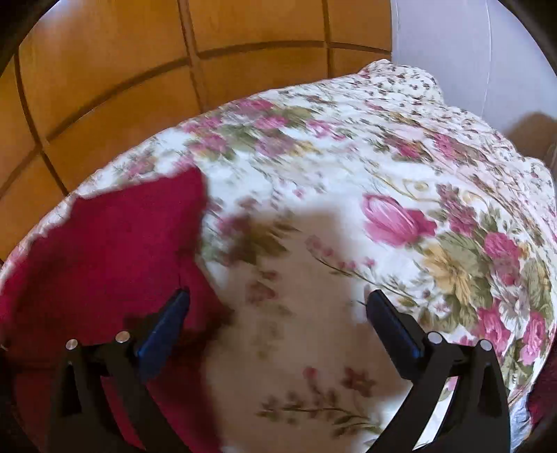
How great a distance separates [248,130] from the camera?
294mm

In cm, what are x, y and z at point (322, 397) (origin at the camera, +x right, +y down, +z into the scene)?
(2.2, 8.0, 8.0)

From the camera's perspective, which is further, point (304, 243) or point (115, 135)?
point (115, 135)

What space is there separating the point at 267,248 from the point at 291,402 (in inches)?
3.82

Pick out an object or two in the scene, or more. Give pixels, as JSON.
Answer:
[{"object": "red garment", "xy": [115, 244]}, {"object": "pale wall", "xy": [469, 52]}]

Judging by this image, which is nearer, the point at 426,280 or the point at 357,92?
the point at 426,280

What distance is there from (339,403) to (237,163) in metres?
0.235

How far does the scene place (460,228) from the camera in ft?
0.453

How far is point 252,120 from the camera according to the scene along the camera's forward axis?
0.318 metres

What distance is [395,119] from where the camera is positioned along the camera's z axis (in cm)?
31.5

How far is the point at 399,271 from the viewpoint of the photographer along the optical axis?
0.123m

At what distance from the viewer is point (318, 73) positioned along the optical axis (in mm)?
494

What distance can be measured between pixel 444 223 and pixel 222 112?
1.286 ft

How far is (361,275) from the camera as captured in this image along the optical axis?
0.408 feet

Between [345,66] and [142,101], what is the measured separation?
605 millimetres

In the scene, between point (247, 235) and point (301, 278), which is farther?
point (247, 235)

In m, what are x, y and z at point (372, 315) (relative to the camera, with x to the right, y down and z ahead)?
(0.048, 0.043, 0.097)

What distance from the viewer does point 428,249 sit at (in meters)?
0.130
